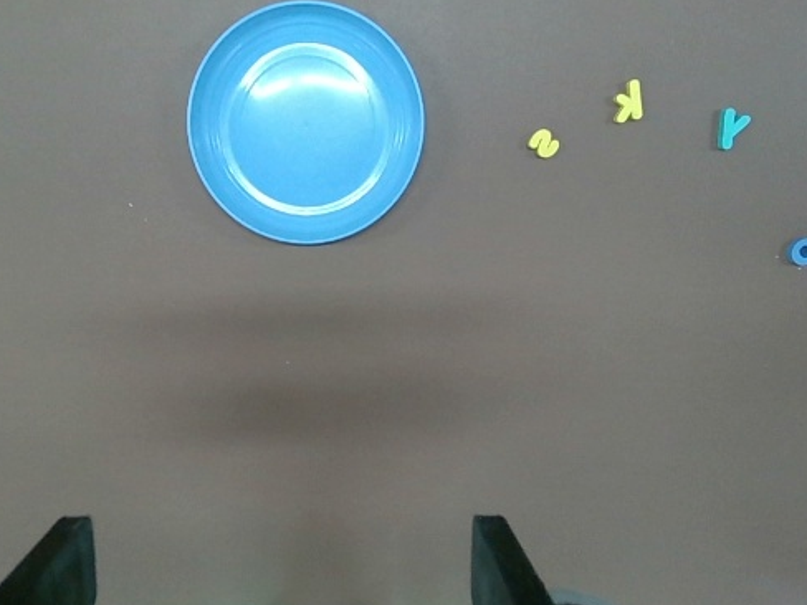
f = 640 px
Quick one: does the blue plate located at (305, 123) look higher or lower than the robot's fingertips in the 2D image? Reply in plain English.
The blue plate located at (305, 123) is higher in the 2D image.
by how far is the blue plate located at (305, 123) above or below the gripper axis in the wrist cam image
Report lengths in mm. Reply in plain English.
A correction of 169 millimetres up.
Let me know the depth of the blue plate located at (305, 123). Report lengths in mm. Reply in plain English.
Somewhere near 549 millimetres.
